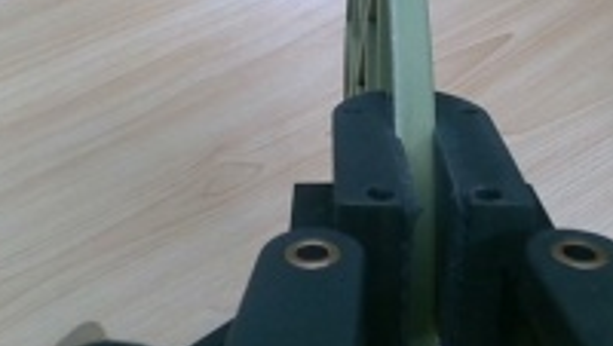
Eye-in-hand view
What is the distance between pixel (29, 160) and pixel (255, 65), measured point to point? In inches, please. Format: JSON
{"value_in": 4.9}

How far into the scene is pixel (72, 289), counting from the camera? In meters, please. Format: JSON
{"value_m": 0.291}

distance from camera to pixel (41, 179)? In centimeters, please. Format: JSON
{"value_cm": 31.9}

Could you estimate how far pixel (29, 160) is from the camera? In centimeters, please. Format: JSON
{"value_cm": 32.4}

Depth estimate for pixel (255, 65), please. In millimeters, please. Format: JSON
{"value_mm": 362}

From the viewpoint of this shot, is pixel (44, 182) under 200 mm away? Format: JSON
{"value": false}

